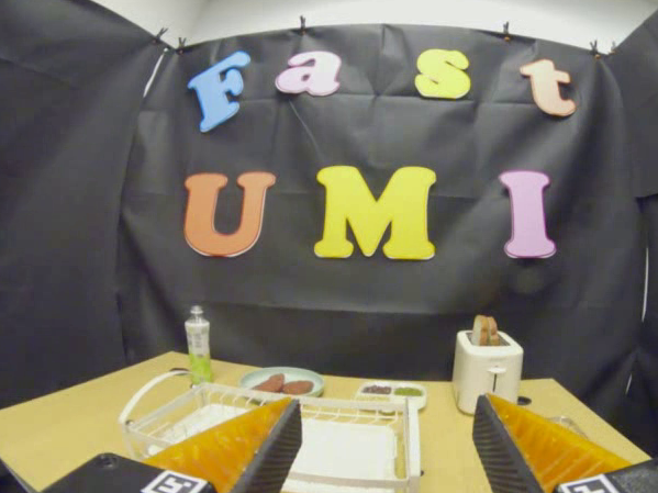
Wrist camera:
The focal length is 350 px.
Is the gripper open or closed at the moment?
It's open.
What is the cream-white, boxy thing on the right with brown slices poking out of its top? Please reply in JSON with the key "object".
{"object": "toaster"}
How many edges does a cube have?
A cube has twelve edges.
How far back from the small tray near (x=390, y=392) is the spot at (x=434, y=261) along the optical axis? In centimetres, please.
Roughly 23.3 centimetres
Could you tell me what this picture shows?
A gripper with orange fingers faces a light wooden table holding a white wire basket, a bottle, a plate of food, a small divided dish and some kitchenware, with colourful letters on a black cloth backdrop behind it.
